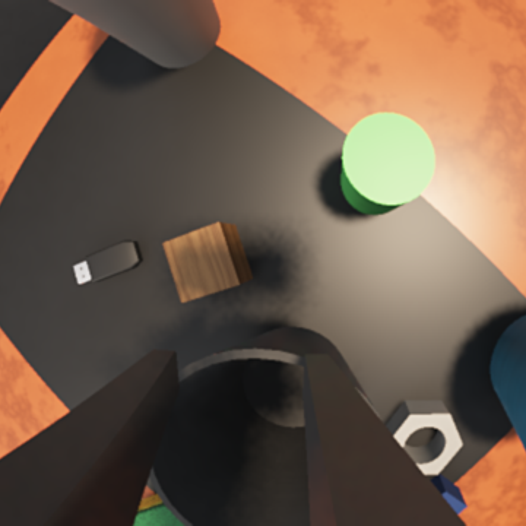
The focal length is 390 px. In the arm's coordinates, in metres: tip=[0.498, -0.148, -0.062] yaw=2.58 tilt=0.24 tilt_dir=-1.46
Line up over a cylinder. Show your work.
Cylinder: pixel (386, 162)
Where the gripper would land: (255, 352)
Offset right in the image ≈ 0.047 m
Offset up in the image ≈ 0.071 m
Image right, in the arm's axes = (cos(yaw), sin(yaw)) = (cos(2.58), sin(2.58)) = (-0.846, 0.533)
Image up, in the arm's axes = (-sin(yaw), cos(yaw)) = (-0.533, -0.846)
Move = offset right * image right + offset up * image up = 0.047 * (-0.846, 0.533) + 0.071 * (-0.533, -0.846) = (-0.078, -0.035) m
Goal = tip + move = (0.498, -0.148) + (-0.078, -0.035) = (0.420, -0.183) m
Distance to move = sqrt((-0.078)^2 + (-0.035)^2) = 0.085 m
Lined up already (within 0.02 m)? 0.085 >= 0.02, so no
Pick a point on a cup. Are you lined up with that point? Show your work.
Cup: pixel (243, 434)
Where the gripper would land: (255, 352)
Offset right in the image ≈ -0.017 m
Offset up in the image ≈ -0.063 m
Image right, in the arm's axes = (cos(yaw), sin(yaw)) = (cos(2.58), sin(2.58)) = (-0.846, 0.533)
Image up, in the arm's axes = (-sin(yaw), cos(yaw)) = (-0.533, -0.846)
Move = offset right * image right + offset up * image up = -0.017 * (-0.846, 0.533) + (-0.063) * (-0.533, -0.846) = (0.048, 0.044) m
Goal = tip + move = (0.498, -0.148) + (0.048, 0.044) = (0.546, -0.104) m
Distance to move = sqrt(0.048^2 + 0.044^2) = 0.065 m
Lined up (within 0.02 m)? 0.065 >= 0.02, so no
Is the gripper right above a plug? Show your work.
Plug: pixel (110, 262)
Where the gripper would land: (255, 352)
Offset right in the image ≈ -0.106 m
Offset up in the image ≈ 0.026 m
Image right, in the arm's axes = (cos(yaw), sin(yaw)) = (cos(2.58), sin(2.58)) = (-0.846, 0.533)
Image up, in the arm's axes = (-sin(yaw), cos(yaw)) = (-0.533, -0.846)
Move = offset right * image right + offset up * image up = -0.106 * (-0.846, 0.533) + 0.026 * (-0.533, -0.846) = (0.076, -0.078) m
Goal = tip + move = (0.498, -0.148) + (0.076, -0.078) = (0.574, -0.226) m
Distance to move = sqrt(0.076^2 + (-0.078)^2) = 0.109 m
Lined up (within 0.02 m)? 0.109 >= 0.02, so no
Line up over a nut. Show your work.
Nut: pixel (439, 444)
Where the gripper would land: (255, 352)
Offset right in the image ≈ 0.094 m
Offset up in the image ≈ -0.073 m
Image right, in the arm's axes = (cos(yaw), sin(yaw)) = (cos(2.58), sin(2.58)) = (-0.846, 0.533)
Image up, in the arm's axes = (-sin(yaw), cos(yaw)) = (-0.533, -0.846)
Move = offset right * image right + offset up * image up = 0.094 * (-0.846, 0.533) + (-0.073) * (-0.533, -0.846) = (-0.041, 0.112) m
Goal = tip + move = (0.498, -0.148) + (-0.041, 0.112) = (0.457, -0.036) m
Distance to move = sqrt((-0.041)^2 + 0.112^2) = 0.119 m
Lined up already (within 0.02 m)? 0.119 >= 0.02, so no
